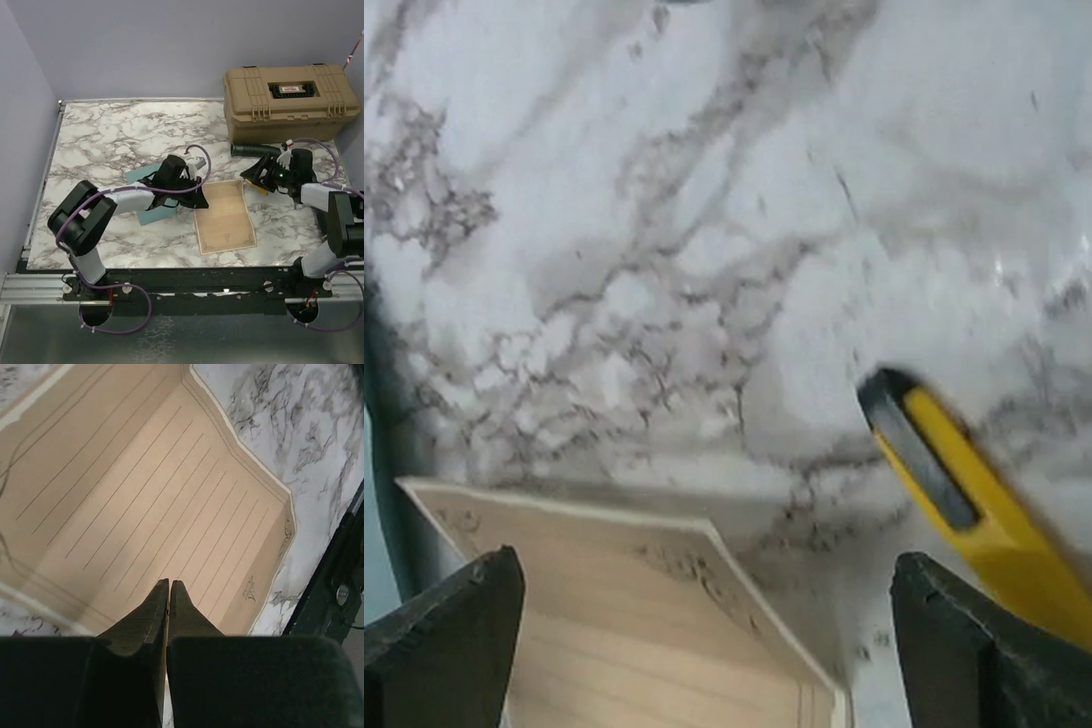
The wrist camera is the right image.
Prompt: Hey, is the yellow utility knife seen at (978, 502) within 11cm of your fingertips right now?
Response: Yes

